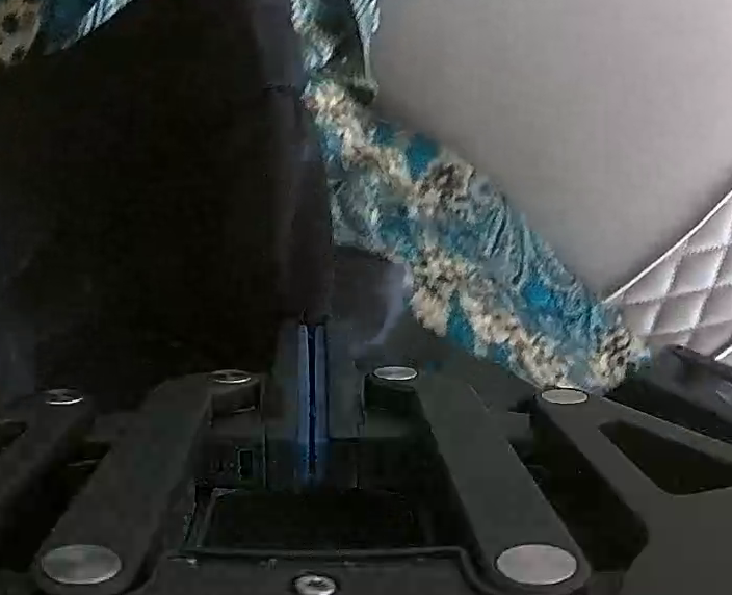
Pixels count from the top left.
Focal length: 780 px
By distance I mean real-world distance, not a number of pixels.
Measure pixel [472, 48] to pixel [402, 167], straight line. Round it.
Measured point to point, pixel [472, 48] and pixel [402, 167] are 8 cm apart.
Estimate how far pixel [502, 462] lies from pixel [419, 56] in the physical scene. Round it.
Going straight from pixel [419, 56] to pixel [502, 462] covers 39 cm.
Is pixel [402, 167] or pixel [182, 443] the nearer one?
From the camera's viewpoint, the closer of pixel [402, 167] and pixel [182, 443] is pixel [182, 443].
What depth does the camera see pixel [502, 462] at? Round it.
The distance from the camera to pixel [502, 462] is 9 cm.
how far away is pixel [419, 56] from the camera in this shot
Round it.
The camera depth at pixel [419, 56] is 44 cm.
